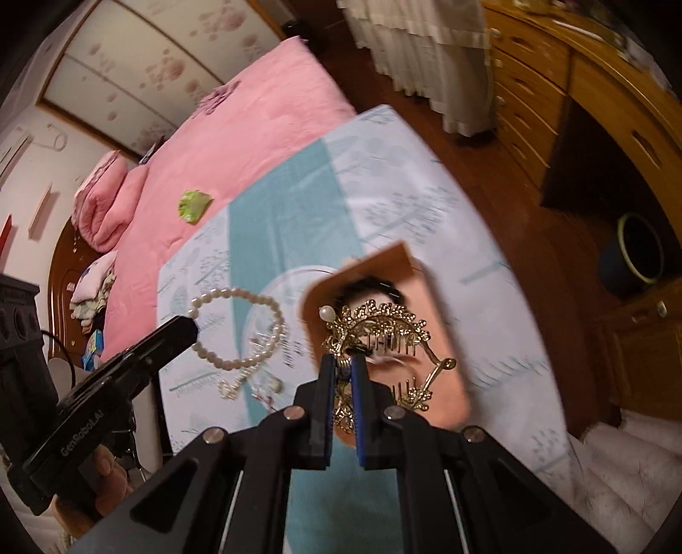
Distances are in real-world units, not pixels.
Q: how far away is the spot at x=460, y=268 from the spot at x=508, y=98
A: 838 millimeters
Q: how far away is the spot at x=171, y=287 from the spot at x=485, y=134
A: 1383 millimeters
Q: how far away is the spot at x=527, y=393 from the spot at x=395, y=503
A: 184 millimeters
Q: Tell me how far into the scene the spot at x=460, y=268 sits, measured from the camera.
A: 257 millimeters
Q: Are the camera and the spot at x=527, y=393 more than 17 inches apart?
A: no
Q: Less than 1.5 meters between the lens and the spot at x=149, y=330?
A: yes
